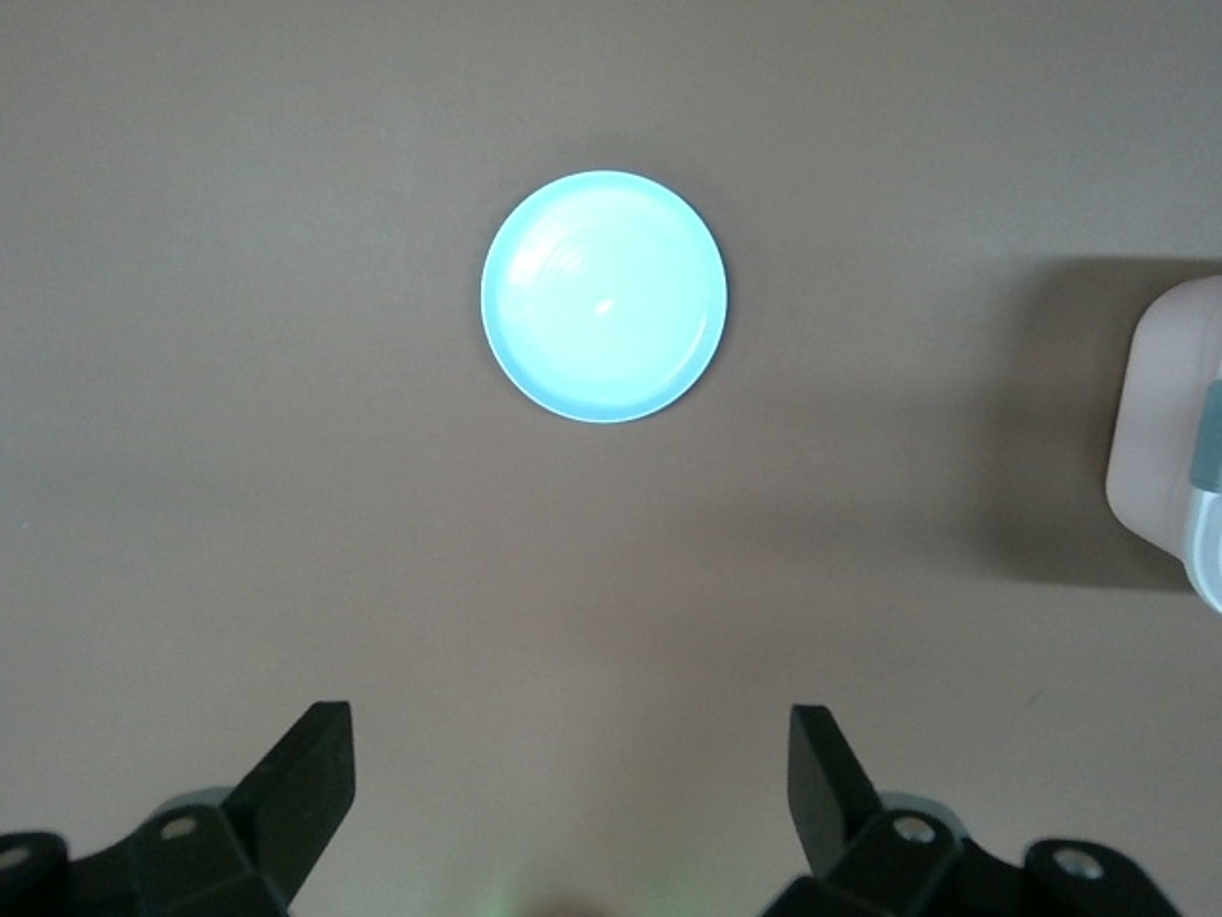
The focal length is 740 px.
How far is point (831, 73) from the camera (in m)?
0.530
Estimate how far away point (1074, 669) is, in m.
0.614
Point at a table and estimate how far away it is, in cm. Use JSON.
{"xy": [568, 767], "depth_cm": 66.0}
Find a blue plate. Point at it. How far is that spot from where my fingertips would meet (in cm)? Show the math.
Where the fingertips would meet: at (570, 746), depth ≈ 16.4 cm
Blue plate: at (606, 297), depth ≈ 56.6 cm
Forward = object depth - fingertip depth = 56.6 - 16.4 = 40.2 cm
Right of the fingertips ≈ 0.2 cm
Down from the fingertips ≈ -19.2 cm
Total distance = √(forward² + right² + down²) = √(40.2² + 0.2² + (-19.2)²) = 44.6 cm
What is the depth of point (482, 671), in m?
0.645
